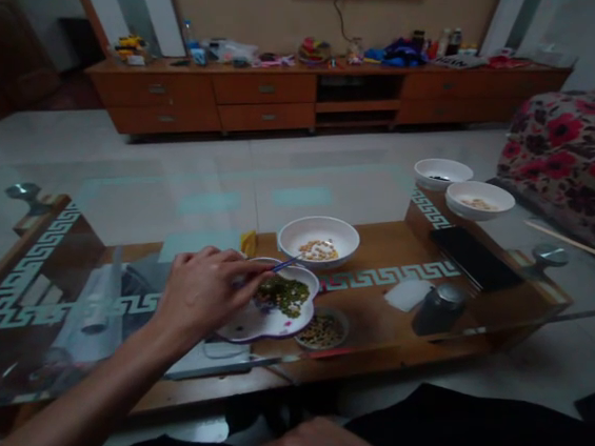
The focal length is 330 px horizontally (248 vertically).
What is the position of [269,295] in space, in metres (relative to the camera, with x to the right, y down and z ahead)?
(-0.034, 0.127, 0.457)

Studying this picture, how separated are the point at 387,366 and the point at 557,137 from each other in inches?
42.81

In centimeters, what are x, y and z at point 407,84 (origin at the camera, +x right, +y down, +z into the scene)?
(60.4, -101.0, 166.6)

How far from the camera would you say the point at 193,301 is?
1.123 feet

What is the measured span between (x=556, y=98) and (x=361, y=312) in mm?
1156

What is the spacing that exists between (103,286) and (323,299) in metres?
0.539

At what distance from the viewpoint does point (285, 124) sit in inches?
72.62

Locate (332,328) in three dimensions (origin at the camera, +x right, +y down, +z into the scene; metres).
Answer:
(0.081, 0.302, 0.735)

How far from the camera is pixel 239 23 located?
5.639 ft

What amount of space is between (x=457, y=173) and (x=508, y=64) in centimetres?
181.1

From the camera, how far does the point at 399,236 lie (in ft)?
3.216

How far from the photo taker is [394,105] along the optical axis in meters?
1.789

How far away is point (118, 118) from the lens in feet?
5.450

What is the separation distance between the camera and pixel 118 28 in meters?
1.630

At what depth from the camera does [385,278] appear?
0.487 meters

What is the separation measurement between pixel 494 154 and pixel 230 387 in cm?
238.6

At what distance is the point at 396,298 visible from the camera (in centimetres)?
80.2
